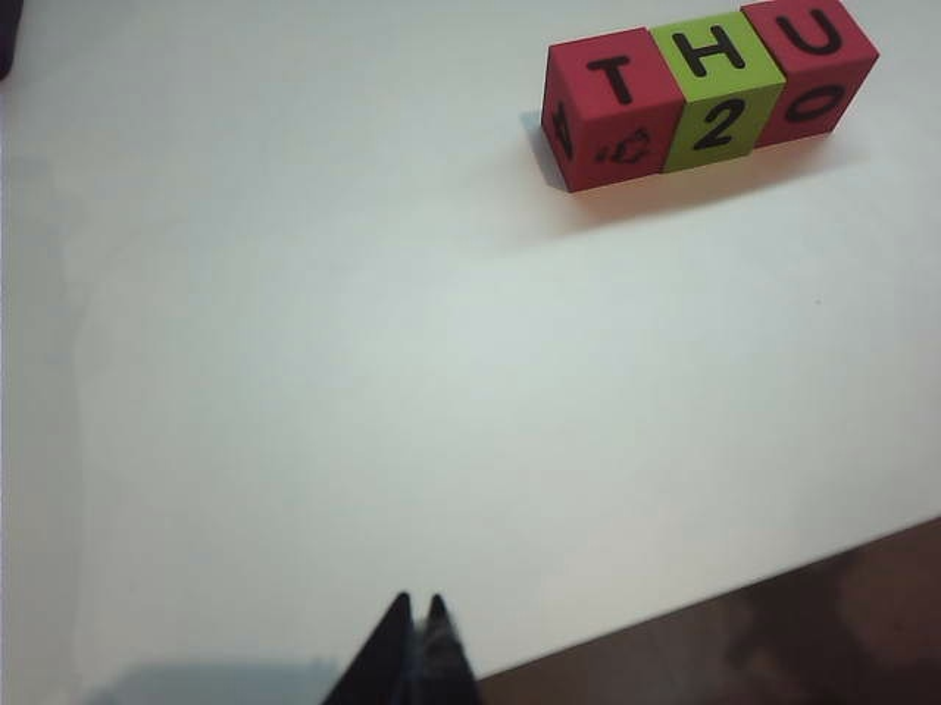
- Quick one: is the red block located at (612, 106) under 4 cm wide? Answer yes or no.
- No.
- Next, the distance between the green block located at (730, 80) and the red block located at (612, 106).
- About 5.9 cm apart.
